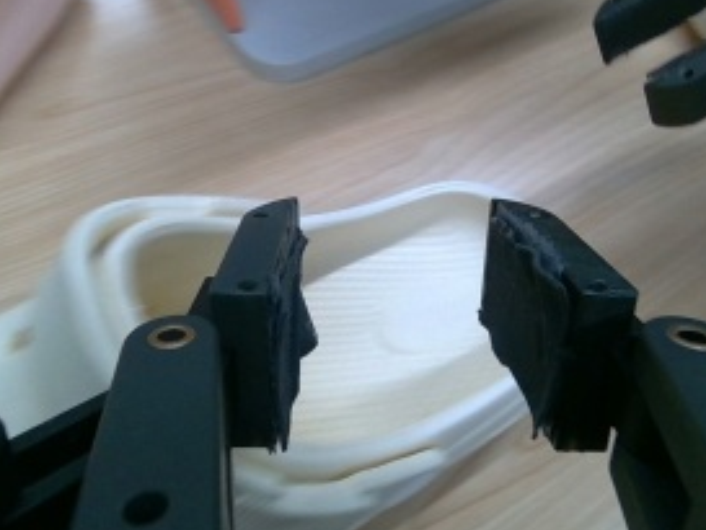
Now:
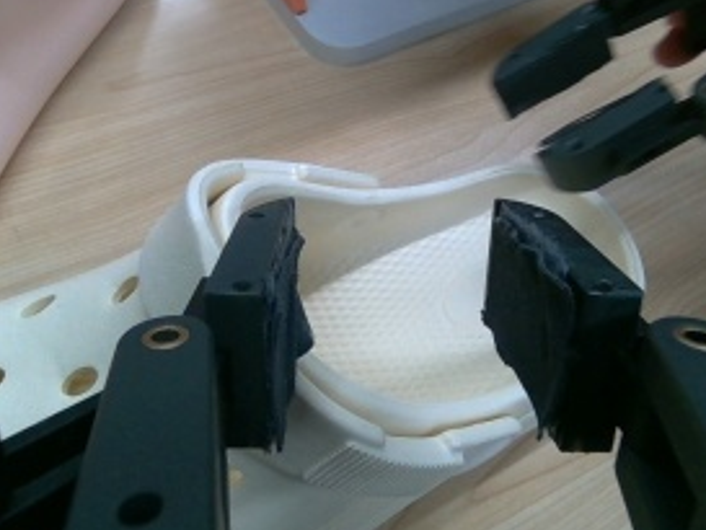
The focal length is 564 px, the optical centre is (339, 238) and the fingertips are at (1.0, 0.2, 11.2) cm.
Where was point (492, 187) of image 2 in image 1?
[431, 204]
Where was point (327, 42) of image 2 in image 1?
[264, 60]
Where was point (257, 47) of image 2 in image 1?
[194, 68]
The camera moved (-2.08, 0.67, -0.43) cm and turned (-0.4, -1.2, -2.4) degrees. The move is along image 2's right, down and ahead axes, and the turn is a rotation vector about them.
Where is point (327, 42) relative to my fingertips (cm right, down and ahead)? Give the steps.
Match in image 1: (264, 60)
Lens distortion: small
Without the rotation = (264, 60) rotated by (0.4, 1.2, 2.4) degrees = (283, 53)
Parallax in x = 283 - 327 = -44 px
Pixels from centre = 283 - 339 = -56 px
Depth = (focal length × move right - pixels from centre × move ahead) / parallax = (564 × (-2.08) - (-56) × (-0.43)) / (-44) = (-1173.12 - 24.08) / (-44) = -1197.2 / (-44) = 27.2 cm
Right of the camera = (x - centre x) × depth / focal length = (327 - 339) × 27.2 / 564 = -0.6 cm
Down from the camera = (y - centre y) × depth / focal length = (42 - 238) × 27.2 / 564 = -9.5 cm
Offset = (right, down, depth) - fingertips = (-0.6, -9.5, 27.2) - (1.0, 0.2, 11.2) = (-1.6, -9.7, 16.0) cm
Would the fingertips close on that exact spot? no
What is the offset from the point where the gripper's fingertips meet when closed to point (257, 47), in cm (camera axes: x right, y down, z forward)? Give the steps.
Match in image 1: (194, 68)
Lens distortion: small
Without the rotation = (194, 68) rotated by (0.4, 1.2, 2.4) degrees = (214, 59)
Parallax in x = 214 - 257 = -43 px
Pixels from centre = 214 - 339 = -125 px
Depth = (focal length × move right - pixels from centre × move ahead) / parallax = (564 × (-2.08) - (-125) × (-0.43)) / (-43) = (-1173.12 - 53.75) / (-43) = -1226.87 / (-43) = 28.5 cm
Right of the camera = (x - centre x) × depth / focal length = (257 - 339) × 28.5 / 564 = -4.1 cm
Down from the camera = (y - centre y) × depth / focal length = (47 - 238) × 28.5 / 564 = -9.7 cm
Offset = (right, down, depth) - fingertips = (-4.1, -9.7, 28.5) - (1.0, 0.2, 11.2) = (-5.1, -9.9, 17.3) cm
Would the fingertips close on that exact spot? no
